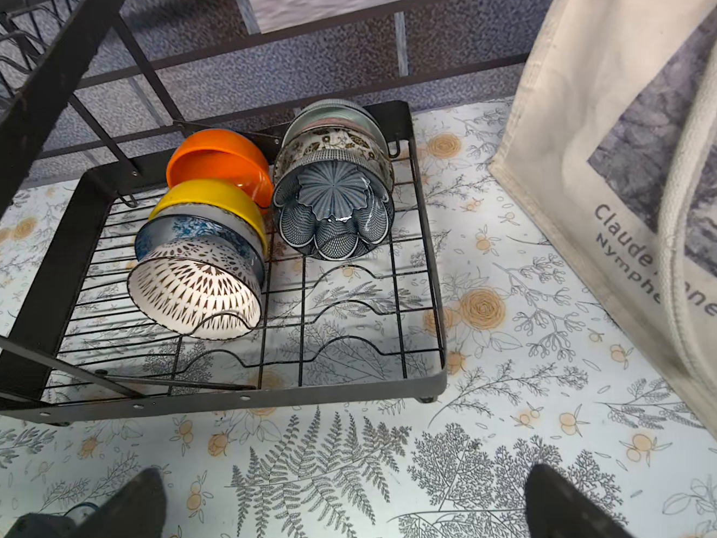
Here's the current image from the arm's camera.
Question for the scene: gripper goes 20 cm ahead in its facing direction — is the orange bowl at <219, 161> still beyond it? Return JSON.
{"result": true}
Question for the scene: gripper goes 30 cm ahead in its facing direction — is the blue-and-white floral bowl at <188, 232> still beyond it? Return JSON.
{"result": false}
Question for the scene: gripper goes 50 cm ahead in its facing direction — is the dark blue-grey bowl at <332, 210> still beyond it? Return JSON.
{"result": false}
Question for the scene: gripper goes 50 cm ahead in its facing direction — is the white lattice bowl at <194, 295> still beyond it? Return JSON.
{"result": false}
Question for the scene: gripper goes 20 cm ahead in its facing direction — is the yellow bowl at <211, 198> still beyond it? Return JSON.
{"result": true}
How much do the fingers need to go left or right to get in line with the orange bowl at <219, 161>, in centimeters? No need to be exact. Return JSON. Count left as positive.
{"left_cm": 13}
